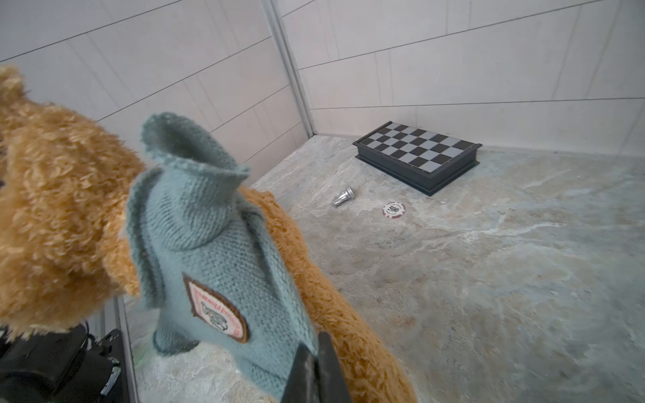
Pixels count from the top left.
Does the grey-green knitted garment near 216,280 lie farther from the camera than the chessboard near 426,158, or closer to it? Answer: closer
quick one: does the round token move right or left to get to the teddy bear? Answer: left
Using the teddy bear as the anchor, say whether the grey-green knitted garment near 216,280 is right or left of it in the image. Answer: right
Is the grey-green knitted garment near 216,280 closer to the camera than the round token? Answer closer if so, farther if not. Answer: closer
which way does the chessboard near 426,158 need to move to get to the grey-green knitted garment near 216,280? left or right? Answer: left
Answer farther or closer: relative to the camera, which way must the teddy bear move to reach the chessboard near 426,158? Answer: farther
